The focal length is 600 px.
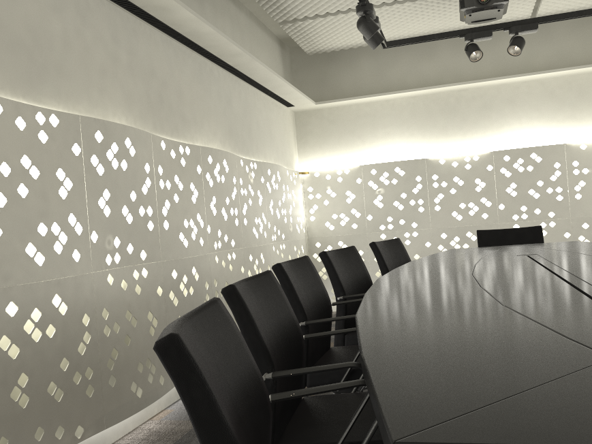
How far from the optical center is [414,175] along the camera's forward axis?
563cm

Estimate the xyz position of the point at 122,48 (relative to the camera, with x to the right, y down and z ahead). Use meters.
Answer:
(-0.85, -0.86, 2.97)

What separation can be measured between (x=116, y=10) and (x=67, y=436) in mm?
1968

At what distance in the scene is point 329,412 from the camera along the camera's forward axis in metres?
1.59

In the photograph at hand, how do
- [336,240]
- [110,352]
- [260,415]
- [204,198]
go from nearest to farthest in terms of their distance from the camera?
[260,415] < [110,352] < [204,198] < [336,240]

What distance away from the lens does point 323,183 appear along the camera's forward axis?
589 centimetres

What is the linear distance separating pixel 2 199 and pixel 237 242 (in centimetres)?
213

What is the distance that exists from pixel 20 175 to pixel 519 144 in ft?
15.0

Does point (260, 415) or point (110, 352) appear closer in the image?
point (260, 415)

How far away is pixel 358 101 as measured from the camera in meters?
5.81

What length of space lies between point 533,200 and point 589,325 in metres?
4.57

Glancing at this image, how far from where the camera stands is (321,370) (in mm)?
1349

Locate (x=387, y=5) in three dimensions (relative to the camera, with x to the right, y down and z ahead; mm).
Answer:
(693, -1648, 4615)

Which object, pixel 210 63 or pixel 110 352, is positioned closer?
pixel 110 352

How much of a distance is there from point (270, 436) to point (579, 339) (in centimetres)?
58

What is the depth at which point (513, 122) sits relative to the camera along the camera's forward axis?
554cm

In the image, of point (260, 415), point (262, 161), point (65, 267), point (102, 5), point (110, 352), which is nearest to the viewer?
point (260, 415)

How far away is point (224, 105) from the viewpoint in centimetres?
424

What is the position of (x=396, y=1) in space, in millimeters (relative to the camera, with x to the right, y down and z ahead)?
(757, -1667, 4598)

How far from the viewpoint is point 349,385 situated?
3.88 feet

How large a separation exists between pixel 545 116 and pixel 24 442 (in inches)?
196

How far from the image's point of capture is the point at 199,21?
326cm

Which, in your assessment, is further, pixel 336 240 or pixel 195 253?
pixel 336 240
